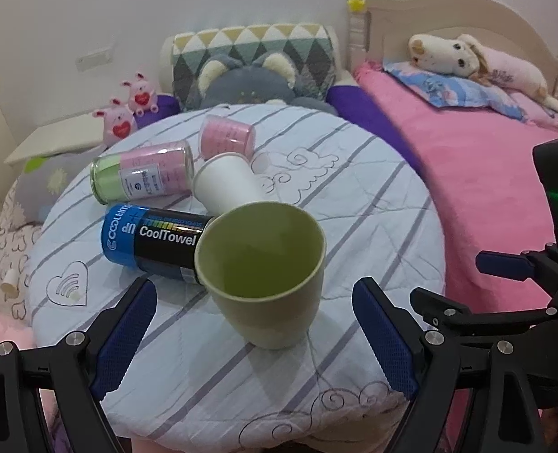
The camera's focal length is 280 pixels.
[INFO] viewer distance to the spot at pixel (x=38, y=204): 0.860 m
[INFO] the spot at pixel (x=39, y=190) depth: 0.861 m
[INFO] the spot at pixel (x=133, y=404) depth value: 0.174 m
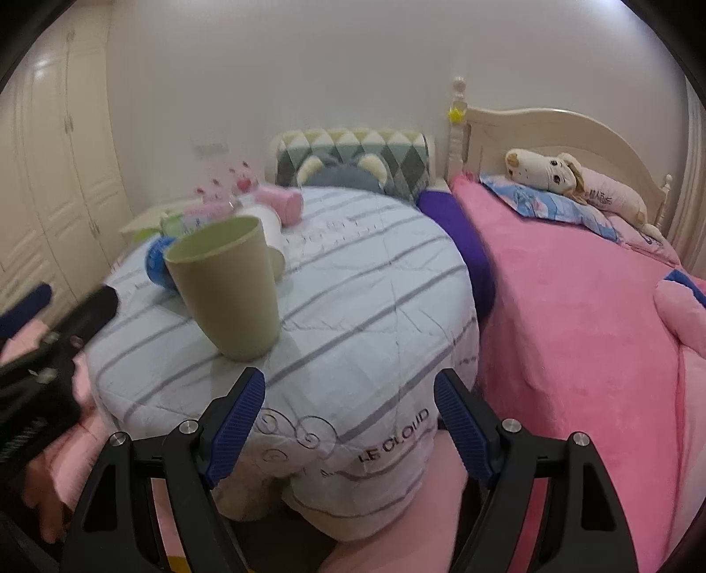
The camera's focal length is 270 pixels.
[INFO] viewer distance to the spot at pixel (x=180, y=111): 1.081 m
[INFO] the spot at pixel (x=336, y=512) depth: 0.215 m
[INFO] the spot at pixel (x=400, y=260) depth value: 0.323 m
